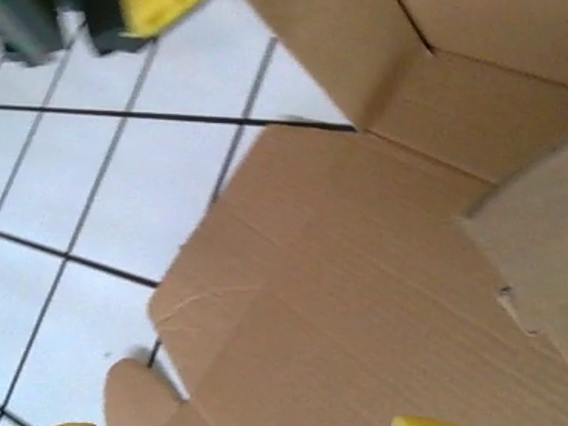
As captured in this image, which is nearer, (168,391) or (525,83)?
(525,83)

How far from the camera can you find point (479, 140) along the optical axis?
0.261m

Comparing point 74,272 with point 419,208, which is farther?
point 74,272

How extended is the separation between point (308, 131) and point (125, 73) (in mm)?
167

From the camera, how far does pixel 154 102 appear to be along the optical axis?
0.382m

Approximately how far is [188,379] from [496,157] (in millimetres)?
170

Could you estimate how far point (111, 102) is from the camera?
40.6 cm

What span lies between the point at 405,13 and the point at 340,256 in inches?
4.28

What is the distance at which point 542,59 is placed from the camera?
0.246 metres

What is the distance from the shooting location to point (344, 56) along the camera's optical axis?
259 millimetres

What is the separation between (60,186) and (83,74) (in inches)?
3.61

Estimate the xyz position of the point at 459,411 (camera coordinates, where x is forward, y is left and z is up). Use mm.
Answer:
(224, -63, -72)

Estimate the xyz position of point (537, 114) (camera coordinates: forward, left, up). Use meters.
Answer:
(0.253, -0.101, 0.039)

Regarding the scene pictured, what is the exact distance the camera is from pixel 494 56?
0.265m

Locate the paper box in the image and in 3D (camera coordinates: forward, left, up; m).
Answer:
(384, 299), at (0.255, -0.041, -0.036)

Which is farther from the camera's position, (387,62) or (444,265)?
(387,62)

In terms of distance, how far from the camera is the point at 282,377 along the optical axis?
26.4 cm

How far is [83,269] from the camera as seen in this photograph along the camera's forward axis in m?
0.357
